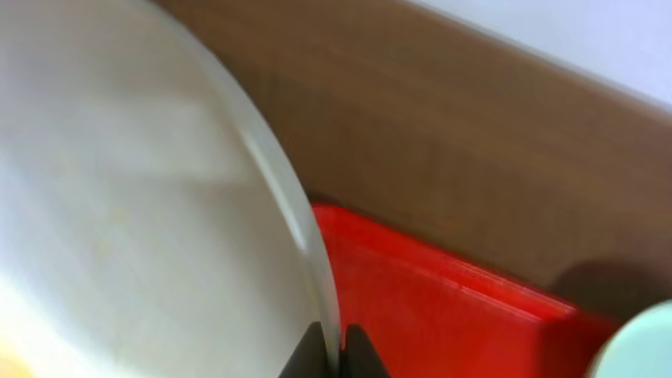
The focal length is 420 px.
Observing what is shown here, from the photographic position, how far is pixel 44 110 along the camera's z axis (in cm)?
12.0

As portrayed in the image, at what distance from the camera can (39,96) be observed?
0.388ft

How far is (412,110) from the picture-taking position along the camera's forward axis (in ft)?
1.206

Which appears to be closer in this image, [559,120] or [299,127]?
[299,127]

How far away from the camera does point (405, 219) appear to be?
0.319 meters

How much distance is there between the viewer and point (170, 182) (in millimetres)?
112

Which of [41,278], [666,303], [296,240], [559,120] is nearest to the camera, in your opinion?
[296,240]

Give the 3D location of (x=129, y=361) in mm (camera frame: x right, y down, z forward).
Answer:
(-67, 56, 134)

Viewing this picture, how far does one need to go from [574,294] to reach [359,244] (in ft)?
0.567

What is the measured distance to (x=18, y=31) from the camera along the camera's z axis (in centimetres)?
11.2

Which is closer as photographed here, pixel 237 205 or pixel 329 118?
pixel 237 205

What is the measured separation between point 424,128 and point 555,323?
0.180 meters

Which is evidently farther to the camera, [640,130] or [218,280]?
[640,130]

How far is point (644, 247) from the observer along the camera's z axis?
350 mm

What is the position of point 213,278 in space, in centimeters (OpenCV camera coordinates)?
(-3.4, 2.5, 11.5)

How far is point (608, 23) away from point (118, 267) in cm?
43.9

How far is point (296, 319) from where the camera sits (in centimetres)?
10.8

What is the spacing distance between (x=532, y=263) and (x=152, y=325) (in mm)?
286

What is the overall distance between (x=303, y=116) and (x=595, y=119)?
28.6 cm

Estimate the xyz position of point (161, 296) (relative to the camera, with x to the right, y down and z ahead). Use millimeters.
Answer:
(-52, 32, 124)

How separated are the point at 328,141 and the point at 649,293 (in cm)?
28.4

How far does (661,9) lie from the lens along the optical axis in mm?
354

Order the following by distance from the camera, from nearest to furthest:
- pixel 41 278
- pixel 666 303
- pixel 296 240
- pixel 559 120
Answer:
pixel 296 240 < pixel 41 278 < pixel 666 303 < pixel 559 120
